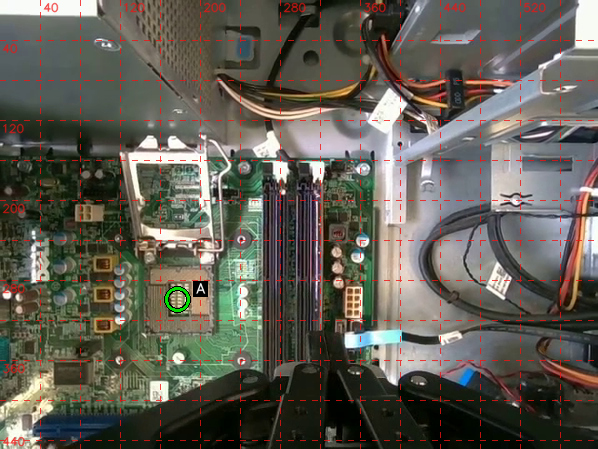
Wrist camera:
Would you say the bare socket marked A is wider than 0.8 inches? Yes.
